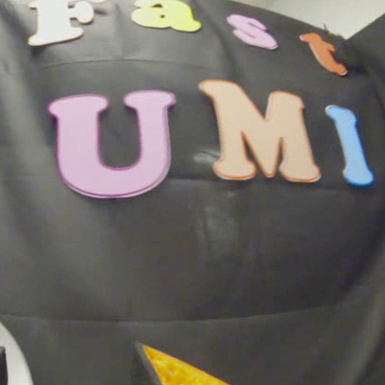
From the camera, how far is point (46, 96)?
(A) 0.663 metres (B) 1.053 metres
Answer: (A) 0.663 metres
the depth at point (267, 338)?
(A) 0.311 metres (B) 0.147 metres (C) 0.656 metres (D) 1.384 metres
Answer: (C) 0.656 metres
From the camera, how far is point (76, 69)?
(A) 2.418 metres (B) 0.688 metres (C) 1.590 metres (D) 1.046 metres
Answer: (B) 0.688 metres
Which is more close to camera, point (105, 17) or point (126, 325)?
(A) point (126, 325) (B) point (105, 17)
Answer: (A) point (126, 325)
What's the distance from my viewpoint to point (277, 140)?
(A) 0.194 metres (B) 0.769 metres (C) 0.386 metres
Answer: (B) 0.769 metres
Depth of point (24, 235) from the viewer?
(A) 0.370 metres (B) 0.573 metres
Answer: (B) 0.573 metres
